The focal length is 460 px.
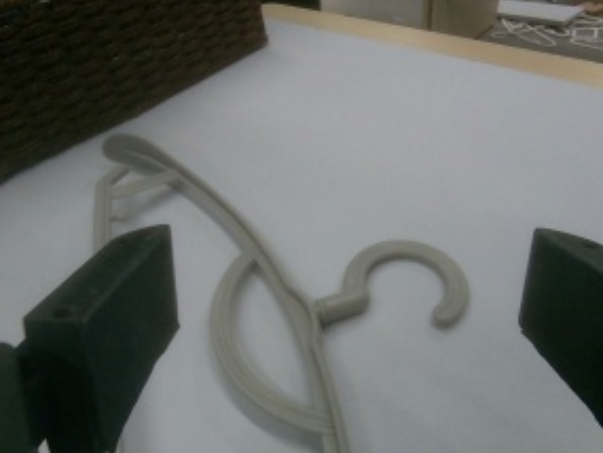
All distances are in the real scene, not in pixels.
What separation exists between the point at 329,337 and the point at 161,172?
18.5 cm

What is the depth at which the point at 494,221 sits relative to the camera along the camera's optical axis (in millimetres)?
276

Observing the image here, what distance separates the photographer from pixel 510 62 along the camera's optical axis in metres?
0.46

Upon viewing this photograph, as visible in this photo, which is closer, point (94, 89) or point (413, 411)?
point (413, 411)

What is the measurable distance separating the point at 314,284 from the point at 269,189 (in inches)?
3.68

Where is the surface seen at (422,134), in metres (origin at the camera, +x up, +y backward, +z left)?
(0.071, -0.353, -0.093)

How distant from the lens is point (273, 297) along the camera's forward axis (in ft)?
0.83

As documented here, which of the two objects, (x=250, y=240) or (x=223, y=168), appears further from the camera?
(x=223, y=168)

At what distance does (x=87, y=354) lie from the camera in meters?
0.07

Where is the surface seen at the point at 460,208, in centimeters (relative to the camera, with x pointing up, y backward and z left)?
(1.1, -28.8, -10.0)

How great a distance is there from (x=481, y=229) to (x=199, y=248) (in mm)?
171

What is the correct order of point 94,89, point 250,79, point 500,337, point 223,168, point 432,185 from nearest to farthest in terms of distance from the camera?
point 500,337 < point 432,185 < point 223,168 < point 94,89 < point 250,79

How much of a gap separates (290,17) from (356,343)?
19.50 inches

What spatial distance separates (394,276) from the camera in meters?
0.25

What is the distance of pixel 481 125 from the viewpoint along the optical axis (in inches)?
13.85

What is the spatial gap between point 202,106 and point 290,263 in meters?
0.22

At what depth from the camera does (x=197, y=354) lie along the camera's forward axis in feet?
0.76

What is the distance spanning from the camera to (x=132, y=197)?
1.094 feet

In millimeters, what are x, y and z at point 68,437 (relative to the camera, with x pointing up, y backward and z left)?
(-32, -70, 35)

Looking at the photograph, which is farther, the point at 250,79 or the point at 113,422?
the point at 250,79

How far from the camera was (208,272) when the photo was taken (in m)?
0.27

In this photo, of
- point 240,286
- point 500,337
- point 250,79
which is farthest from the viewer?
point 250,79

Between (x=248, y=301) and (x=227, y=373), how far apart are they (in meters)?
0.05
